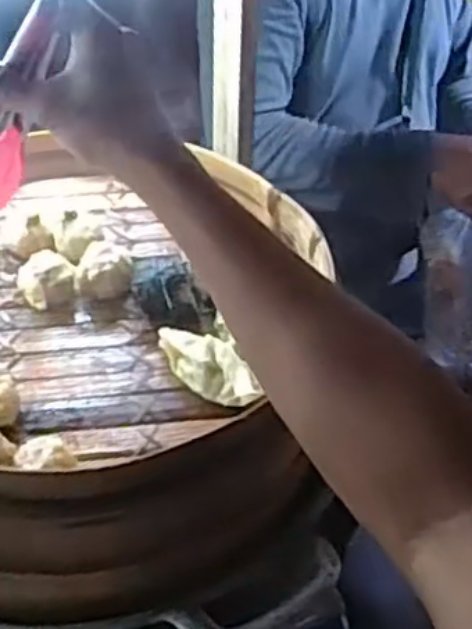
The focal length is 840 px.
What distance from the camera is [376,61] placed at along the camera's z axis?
1.150 m

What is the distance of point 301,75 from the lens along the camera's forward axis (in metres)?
1.096

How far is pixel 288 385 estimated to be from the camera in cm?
45.0

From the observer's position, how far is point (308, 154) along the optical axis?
1.052m

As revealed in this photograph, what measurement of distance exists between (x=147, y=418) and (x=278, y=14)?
0.637 m

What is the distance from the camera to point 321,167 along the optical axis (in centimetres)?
106.7

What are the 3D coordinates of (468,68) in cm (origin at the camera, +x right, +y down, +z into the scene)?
(38.1, -40.2, 133.9)

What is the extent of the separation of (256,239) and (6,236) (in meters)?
0.308

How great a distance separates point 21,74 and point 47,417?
230 mm

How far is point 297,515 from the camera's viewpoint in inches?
21.31

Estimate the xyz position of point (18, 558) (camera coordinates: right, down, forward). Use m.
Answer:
(-0.131, 0.144, 0.528)

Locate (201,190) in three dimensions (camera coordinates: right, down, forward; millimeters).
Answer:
(-20, -71, 476)

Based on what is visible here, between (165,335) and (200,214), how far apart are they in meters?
0.171

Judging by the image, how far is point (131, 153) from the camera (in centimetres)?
48.5

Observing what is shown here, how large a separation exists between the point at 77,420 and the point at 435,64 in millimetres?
862

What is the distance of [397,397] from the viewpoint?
1.365 feet

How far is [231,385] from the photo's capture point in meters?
0.586

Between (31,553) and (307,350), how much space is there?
0.720 feet
